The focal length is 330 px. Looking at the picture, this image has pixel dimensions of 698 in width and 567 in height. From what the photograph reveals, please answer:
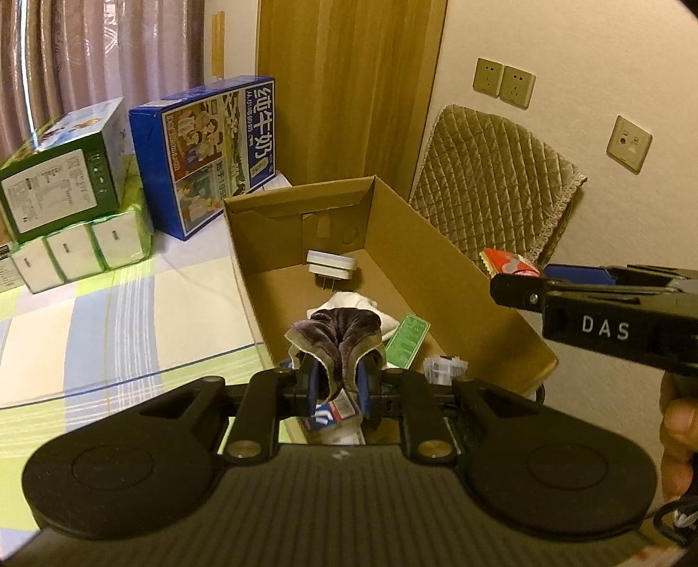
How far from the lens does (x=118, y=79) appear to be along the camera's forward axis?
0.901 metres

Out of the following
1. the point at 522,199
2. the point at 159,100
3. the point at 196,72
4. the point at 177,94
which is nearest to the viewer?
the point at 159,100

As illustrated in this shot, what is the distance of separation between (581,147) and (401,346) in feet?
1.915

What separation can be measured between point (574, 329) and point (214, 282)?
43.7 centimetres

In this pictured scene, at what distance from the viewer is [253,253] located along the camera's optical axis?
0.433 meters

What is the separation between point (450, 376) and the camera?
32.3 centimetres

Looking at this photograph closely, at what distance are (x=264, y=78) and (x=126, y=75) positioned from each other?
94.1cm

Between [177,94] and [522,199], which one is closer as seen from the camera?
[177,94]

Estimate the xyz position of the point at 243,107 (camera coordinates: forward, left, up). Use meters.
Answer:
(0.504, 0.172, 0.299)

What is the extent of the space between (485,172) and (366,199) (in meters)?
0.402

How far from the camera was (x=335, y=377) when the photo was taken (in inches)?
5.40

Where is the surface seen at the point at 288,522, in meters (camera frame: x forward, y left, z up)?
(0.041, 0.008, -0.039)

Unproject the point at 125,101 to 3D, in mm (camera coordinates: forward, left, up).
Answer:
(985, 888, 726)

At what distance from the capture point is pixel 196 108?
41.1 centimetres

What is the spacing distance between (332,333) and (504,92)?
30.00 inches

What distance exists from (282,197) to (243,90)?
0.861ft

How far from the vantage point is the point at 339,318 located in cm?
16.7

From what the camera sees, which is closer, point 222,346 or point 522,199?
point 222,346

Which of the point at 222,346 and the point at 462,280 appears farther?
the point at 222,346

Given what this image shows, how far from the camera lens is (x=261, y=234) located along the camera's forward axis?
0.419 m

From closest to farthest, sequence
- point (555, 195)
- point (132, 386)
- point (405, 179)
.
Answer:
1. point (132, 386)
2. point (555, 195)
3. point (405, 179)

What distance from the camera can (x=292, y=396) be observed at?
10.1cm

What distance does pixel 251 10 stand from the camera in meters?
0.498
